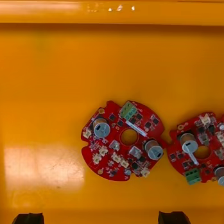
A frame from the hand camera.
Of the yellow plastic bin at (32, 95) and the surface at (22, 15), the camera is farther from the yellow plastic bin at (32, 95).
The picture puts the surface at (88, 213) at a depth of 0.324 meters.
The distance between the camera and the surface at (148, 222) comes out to 0.336 meters.
